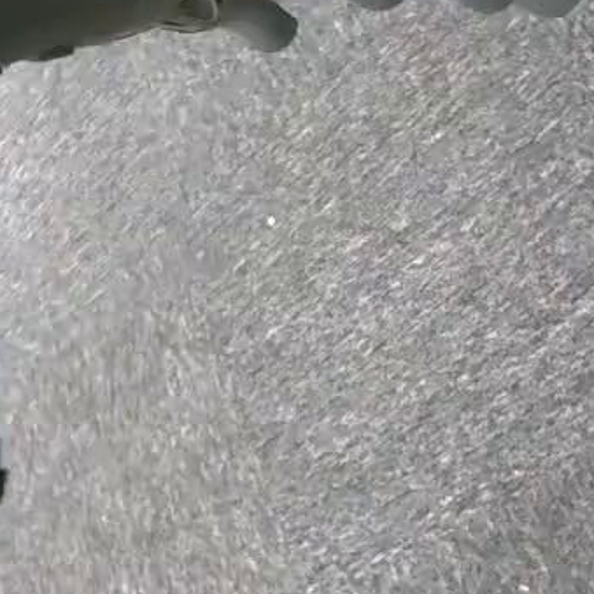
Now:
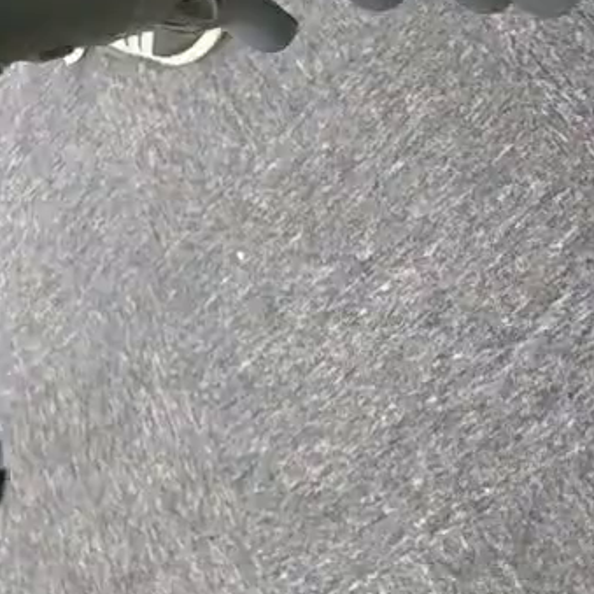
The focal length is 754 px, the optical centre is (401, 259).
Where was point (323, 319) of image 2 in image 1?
[354, 290]
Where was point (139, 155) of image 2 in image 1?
[169, 112]
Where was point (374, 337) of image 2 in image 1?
[405, 311]
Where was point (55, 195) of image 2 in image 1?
[83, 149]
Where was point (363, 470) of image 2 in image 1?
[390, 444]
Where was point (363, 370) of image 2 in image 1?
[393, 344]
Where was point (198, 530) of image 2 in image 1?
[221, 494]
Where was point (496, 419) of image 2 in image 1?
[529, 402]
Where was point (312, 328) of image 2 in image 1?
[343, 299]
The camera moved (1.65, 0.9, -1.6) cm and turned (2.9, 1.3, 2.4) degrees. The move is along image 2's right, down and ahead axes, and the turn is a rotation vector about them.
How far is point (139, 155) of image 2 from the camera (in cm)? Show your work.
In image 1: (169, 112)
Lens distortion: small
With the camera's turn undone = (169, 112) rotated by (-2.9, -1.3, -2.4) degrees = (147, 160)
Disparity in x = 147 - 139 = 8 px, too small to triangulate
Depth by eye: about 88.1 cm
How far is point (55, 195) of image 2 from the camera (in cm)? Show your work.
In image 1: (83, 149)
Lens distortion: small
With the camera's turn undone = (83, 149) rotated by (-2.9, -1.3, -2.4) degrees = (61, 201)
Disparity in x = 61 - 55 = 6 px, too small to triangulate
Depth by eye: about 95.1 cm
